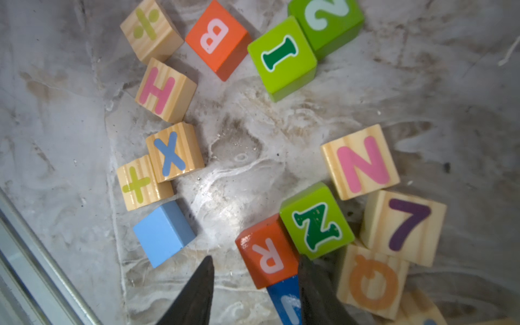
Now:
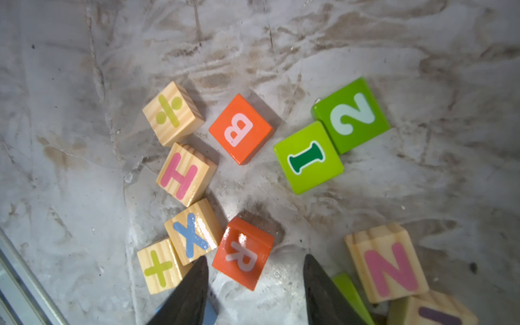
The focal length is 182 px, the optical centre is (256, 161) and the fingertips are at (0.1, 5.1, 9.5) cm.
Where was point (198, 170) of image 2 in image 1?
[176, 81]
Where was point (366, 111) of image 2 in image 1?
[340, 4]
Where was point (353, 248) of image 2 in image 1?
[327, 148]
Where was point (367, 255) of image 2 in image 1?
[340, 151]
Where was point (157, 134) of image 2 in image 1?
[135, 50]
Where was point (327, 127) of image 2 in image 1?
[301, 23]
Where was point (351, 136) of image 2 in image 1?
[325, 31]
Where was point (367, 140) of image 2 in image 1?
[343, 44]
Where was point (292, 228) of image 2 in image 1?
[270, 142]
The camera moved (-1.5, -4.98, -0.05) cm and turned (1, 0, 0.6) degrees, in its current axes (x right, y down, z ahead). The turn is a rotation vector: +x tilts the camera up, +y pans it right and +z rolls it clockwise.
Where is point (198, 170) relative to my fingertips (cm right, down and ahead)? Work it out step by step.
Match in image 1: (176, 81)
Lens distortion: small
Without the rotation = (176, 81) rotated by (-1, 0, -0.6) degrees = (176, 86)
Parallax in y = 86 - 170 = -84 px
Pixels from centre = 86 - 161 = -75 px
Depth = (focal length * move down - pixels from centre * move ahead) / parallax = (182 * (-4.98) - (-75) * (-0.05)) / (-84) = (-906.36 - 3.75) / (-84) = -910.11 / (-84) = 10.8 cm
Right of the camera = (x - centre x) * depth / focal length = (198 - 256) * 10.8 / 182 = -3.4 cm
Down from the camera = (y - centre y) * depth / focal length = (170 - 161) * 10.8 / 182 = 0.5 cm
From the fingertips = (right, down, depth) - fingertips = (-3.4, 0.5, 10.8) - (0.1, 5.1, 9.5) = (-3.5, -4.6, 1.3) cm
If I closed now, would that point be between the fingertips? no
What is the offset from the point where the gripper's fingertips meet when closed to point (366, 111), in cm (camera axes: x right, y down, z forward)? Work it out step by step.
Match in image 1: (340, 4)
Lens distortion: small
Without the rotation = (340, 4) rotated by (-1, 0, -0.6) degrees = (337, 9)
Parallax in y = 9 - 111 = -102 px
Pixels from centre = 9 - 161 = -152 px
Depth = (focal length * move down - pixels from centre * move ahead) / parallax = (182 * (-4.98) - (-152) * (-0.05)) / (-102) = (-906.36 - 7.6) / (-102) = -913.96 / (-102) = 9.0 cm
Right of the camera ~ 5.4 cm
Down from the camera ~ -2.3 cm
From the fingertips = (right, down, depth) - fingertips = (5.4, -2.3, 9.0) - (0.1, 5.1, 9.5) = (5.3, -7.4, -0.5) cm
If I closed now, would that point be between the fingertips? no
